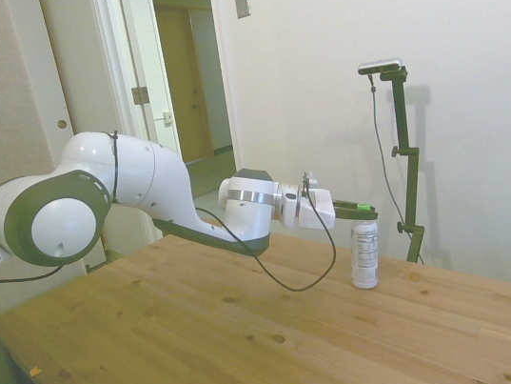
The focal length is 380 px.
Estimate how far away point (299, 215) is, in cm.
77.3
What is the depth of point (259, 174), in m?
0.747
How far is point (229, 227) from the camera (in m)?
0.735
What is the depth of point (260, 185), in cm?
73.9
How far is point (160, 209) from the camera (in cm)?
61.6
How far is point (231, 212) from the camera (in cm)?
74.2
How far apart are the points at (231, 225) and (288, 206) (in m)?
0.126
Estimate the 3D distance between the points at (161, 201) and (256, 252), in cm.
22.5
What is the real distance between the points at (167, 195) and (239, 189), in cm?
17.1
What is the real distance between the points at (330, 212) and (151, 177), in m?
0.360
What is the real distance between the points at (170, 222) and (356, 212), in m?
0.405
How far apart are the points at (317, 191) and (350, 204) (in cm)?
9.6
